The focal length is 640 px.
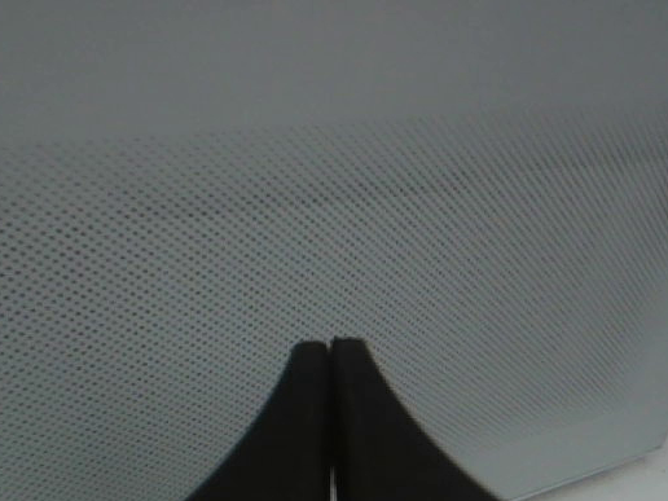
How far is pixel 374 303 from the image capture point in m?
0.22

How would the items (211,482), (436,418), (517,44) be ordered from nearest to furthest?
(211,482)
(517,44)
(436,418)

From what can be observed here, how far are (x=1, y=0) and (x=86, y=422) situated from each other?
12.3 cm

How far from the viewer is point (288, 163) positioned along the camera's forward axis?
0.19 m

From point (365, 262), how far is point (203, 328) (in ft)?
0.19

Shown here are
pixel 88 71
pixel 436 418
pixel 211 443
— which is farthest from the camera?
pixel 436 418

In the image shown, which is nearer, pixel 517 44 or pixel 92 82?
pixel 92 82

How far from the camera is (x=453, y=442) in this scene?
282 mm

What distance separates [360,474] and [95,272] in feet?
0.41

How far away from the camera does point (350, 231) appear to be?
206 mm

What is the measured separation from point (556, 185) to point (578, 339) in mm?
84

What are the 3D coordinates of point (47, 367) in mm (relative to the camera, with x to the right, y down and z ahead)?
(-82, 33, 186)

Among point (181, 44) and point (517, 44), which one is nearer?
point (181, 44)

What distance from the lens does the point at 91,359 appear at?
0.19 meters

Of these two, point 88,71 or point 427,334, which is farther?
point 427,334

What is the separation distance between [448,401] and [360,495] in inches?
7.99

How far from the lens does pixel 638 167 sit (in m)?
0.24

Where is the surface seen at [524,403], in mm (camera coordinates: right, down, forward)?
(85, 68, 288)

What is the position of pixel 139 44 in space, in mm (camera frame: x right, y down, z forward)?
(-48, -51, 157)

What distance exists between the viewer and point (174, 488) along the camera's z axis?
0.748ft

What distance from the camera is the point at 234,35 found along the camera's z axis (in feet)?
0.54

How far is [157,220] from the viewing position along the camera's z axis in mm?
179

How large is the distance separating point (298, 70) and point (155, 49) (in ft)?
0.12
